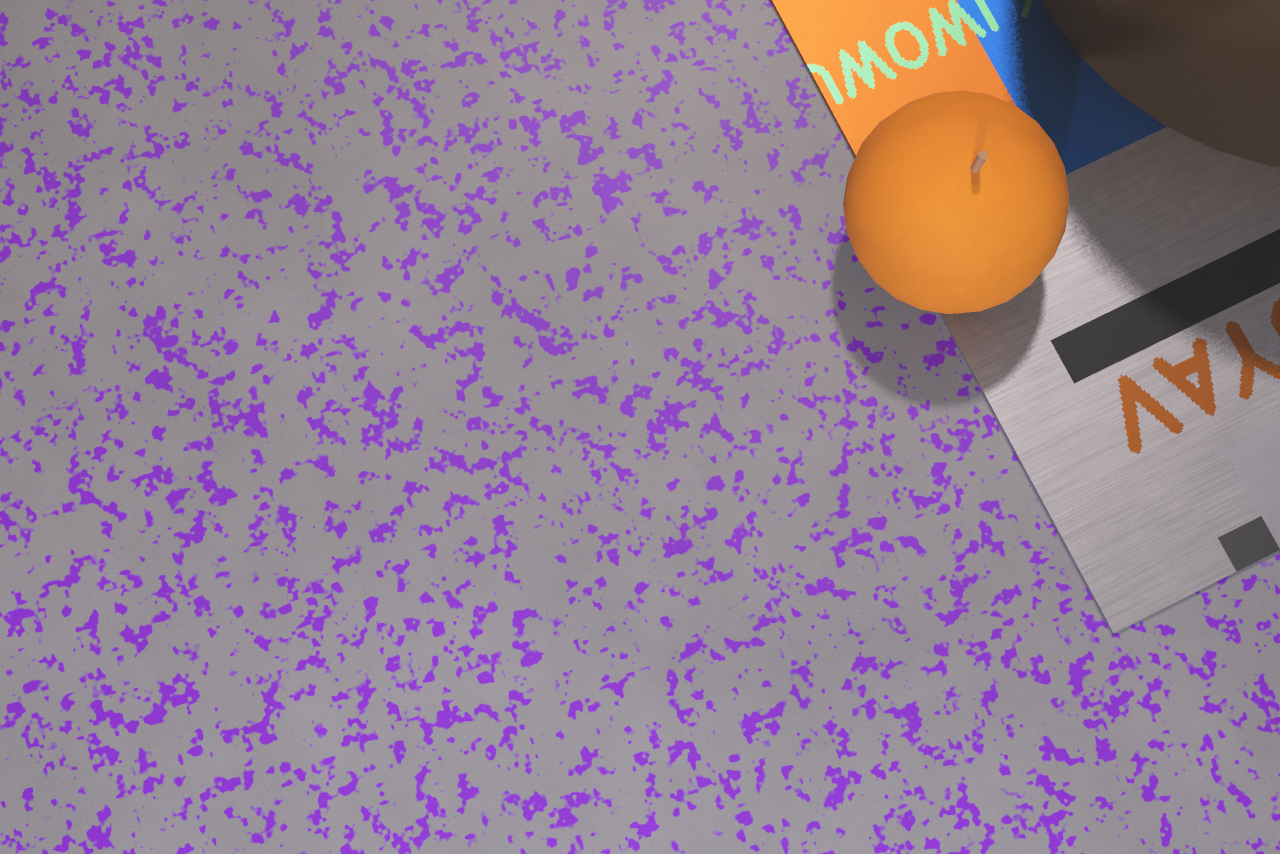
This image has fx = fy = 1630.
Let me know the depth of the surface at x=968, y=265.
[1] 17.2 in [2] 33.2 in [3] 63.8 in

[1] 17.2 in

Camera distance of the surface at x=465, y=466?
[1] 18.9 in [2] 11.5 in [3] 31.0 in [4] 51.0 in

[1] 18.9 in

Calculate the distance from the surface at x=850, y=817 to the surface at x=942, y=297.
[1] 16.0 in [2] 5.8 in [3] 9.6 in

[2] 5.8 in

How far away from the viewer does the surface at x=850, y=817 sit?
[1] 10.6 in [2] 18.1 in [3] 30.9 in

[2] 18.1 in

